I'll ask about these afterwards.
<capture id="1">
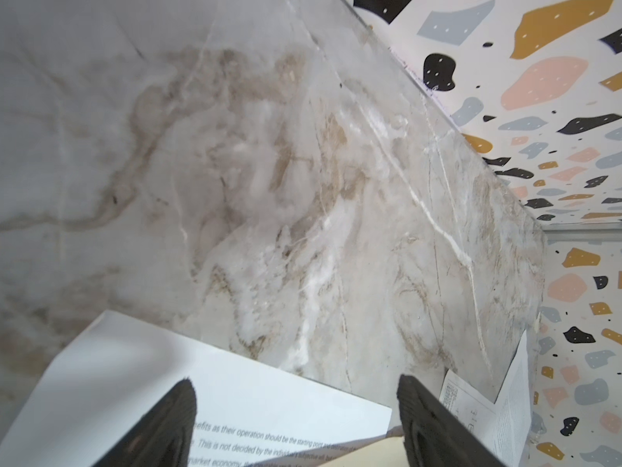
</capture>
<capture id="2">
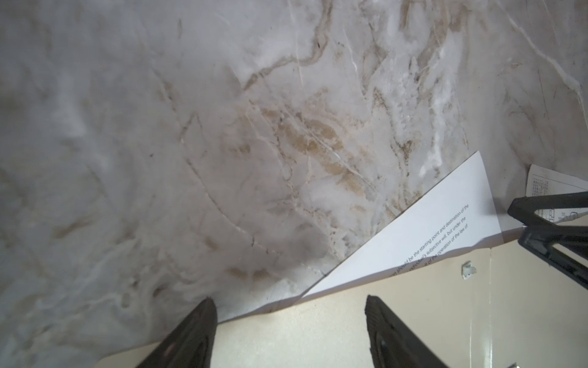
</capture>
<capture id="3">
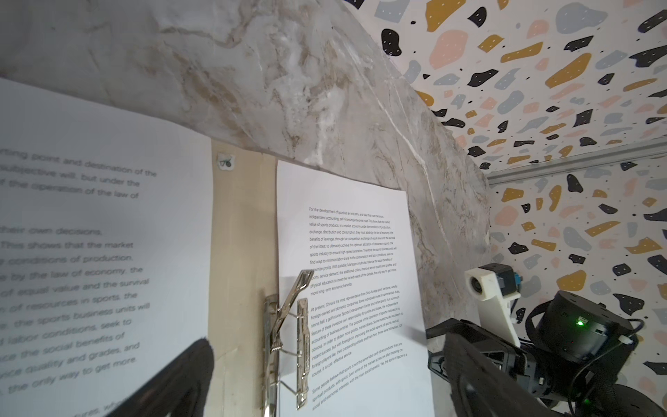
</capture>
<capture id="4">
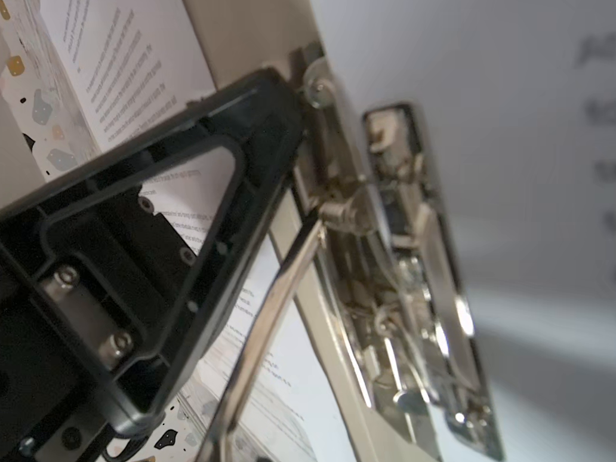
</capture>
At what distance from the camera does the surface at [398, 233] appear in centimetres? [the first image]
20.6
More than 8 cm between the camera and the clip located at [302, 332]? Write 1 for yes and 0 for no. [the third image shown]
1
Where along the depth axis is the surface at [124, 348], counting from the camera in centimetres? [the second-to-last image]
12.5
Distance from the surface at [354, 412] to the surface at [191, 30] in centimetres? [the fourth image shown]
12.4
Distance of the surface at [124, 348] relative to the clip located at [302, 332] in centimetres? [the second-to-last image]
10.3
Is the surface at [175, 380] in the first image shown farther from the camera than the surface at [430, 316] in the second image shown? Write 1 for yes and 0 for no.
0
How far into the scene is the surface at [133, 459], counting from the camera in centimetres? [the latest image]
61.0
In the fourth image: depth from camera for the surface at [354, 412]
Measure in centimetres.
13.9
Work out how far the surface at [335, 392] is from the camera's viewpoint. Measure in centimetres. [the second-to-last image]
22.1
